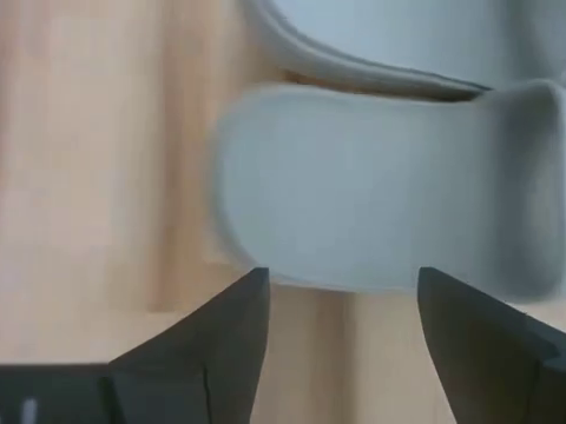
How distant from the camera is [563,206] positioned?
15.4 centimetres

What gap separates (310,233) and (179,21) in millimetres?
146

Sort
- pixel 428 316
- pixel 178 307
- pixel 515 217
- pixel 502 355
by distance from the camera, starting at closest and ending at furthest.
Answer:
1. pixel 502 355
2. pixel 428 316
3. pixel 515 217
4. pixel 178 307

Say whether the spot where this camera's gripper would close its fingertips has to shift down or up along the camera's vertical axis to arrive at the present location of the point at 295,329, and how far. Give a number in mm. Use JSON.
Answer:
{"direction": "down", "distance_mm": 48}

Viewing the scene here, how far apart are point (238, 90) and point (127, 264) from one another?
112mm

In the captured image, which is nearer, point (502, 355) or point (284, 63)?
point (502, 355)

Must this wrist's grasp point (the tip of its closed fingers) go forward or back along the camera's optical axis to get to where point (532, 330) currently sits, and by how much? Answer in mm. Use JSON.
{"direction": "back", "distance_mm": 42}

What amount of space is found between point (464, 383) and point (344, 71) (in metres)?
0.13

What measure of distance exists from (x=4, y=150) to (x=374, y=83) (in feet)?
0.57

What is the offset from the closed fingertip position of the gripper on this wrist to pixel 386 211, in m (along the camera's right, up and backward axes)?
(0.025, 0.019, -0.053)

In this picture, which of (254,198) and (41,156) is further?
(41,156)

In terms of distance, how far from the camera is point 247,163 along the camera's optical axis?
0.15 m

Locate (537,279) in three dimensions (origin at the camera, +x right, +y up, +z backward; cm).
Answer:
(11.6, -3.1, -16.4)

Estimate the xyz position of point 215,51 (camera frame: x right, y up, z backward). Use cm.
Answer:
(-3.8, 9.1, -21.9)

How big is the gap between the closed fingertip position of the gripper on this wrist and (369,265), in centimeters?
5.3

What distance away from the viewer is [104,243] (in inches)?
7.72

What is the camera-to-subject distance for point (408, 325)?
19.2 centimetres

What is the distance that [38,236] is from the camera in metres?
0.19

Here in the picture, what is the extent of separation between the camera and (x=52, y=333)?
18.6 centimetres

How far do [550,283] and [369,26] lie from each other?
0.457ft

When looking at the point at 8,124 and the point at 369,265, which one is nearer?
the point at 369,265

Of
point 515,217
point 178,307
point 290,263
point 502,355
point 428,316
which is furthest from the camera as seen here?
point 178,307

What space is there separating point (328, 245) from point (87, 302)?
12.3 cm

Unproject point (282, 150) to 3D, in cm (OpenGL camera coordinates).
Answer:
(0.0, 2.5, -15.6)

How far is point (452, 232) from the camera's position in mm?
169

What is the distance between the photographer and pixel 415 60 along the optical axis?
0.17 meters

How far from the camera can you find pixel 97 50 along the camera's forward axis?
7.97 inches
